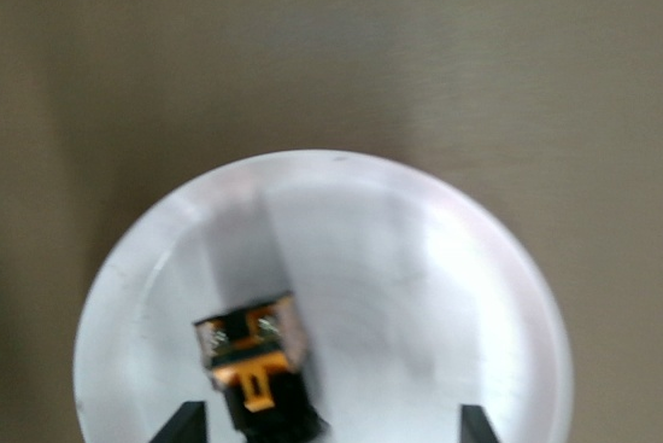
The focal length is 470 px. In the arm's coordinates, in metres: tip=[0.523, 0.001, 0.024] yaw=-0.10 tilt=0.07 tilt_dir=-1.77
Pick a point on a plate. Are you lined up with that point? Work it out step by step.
Plate: pixel (430, 314)
Spot straight below the gripper: (342, 379)
Error right in the image ~ 0.036 m
Error up in the image ~ 0.028 m
Image right, in the arm's axes = (cos(yaw), sin(yaw)) = (cos(-0.10), sin(-0.10)) = (0.995, -0.100)
Image up, in the arm's axes = (-sin(yaw), cos(yaw)) = (0.100, 0.995)
Move = error right * image right + error up * image up = 0.036 * (0.995, -0.100) + 0.028 * (0.100, 0.995) = (0.039, 0.024) m
New position = tip + move = (0.523, 0.001) + (0.039, 0.024) = (0.562, 0.025) m
Distance to move = sqrt(0.039**2 + 0.024**2) = 0.046 m
Lined up (within 0.02 m)? 0.046 >= 0.02, so no
